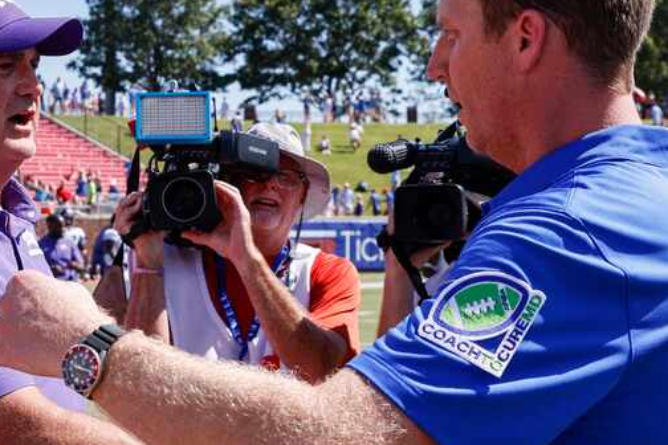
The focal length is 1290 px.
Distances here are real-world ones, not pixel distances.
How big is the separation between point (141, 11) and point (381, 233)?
228ft

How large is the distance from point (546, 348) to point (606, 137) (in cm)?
40

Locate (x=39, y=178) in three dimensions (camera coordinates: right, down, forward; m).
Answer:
(-9.47, -1.43, 40.93)

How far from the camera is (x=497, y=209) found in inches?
74.2

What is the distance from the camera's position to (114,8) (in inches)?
2792

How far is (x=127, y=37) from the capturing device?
232 ft

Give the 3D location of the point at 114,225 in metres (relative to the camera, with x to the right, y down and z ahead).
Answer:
(-0.64, 0.01, 3.74)

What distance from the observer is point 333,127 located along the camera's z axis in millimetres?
60256

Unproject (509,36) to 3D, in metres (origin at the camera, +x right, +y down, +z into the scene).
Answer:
(0.26, -0.28, 1.92)

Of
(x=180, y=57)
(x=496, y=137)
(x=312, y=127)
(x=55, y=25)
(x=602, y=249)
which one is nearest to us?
(x=602, y=249)

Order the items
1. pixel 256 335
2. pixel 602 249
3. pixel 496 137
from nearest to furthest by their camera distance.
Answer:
pixel 602 249 → pixel 496 137 → pixel 256 335

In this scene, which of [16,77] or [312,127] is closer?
[16,77]

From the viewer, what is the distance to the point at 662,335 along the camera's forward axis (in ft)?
5.66

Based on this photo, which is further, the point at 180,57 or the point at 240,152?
the point at 180,57

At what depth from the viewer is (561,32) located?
1882 millimetres

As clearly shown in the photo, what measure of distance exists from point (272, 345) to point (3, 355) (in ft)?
5.94

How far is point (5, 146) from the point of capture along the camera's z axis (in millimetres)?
2913

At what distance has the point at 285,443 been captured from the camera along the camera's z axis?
5.40ft

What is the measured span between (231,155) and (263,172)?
472mm

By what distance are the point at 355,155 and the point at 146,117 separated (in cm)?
4928

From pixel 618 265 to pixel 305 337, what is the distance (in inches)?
78.3

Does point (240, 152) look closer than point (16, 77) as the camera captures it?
No

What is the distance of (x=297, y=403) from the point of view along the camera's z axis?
1661mm
